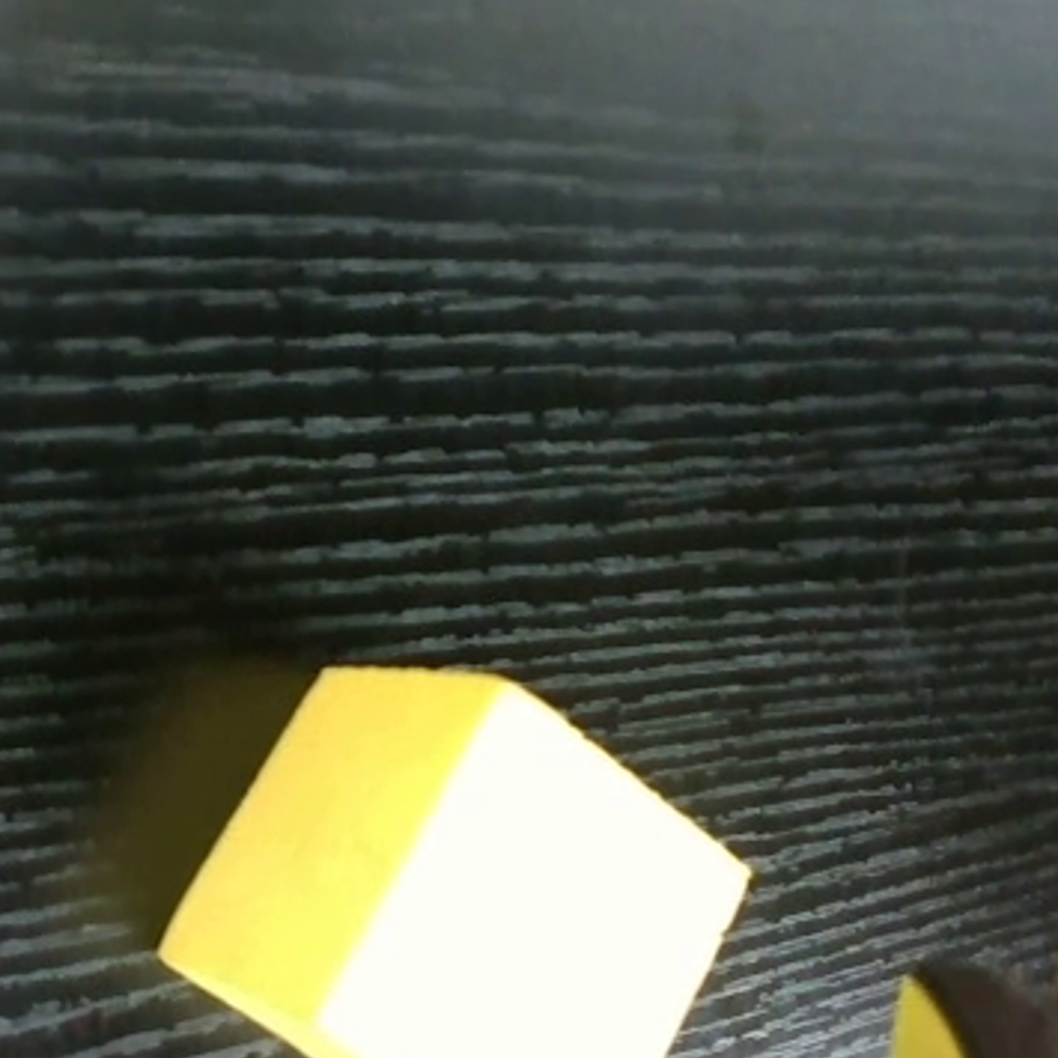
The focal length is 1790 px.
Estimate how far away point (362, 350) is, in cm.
20.3
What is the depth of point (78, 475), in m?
0.187
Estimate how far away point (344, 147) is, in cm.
20.3
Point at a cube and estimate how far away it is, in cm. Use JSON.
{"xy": [442, 895], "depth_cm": 16.0}
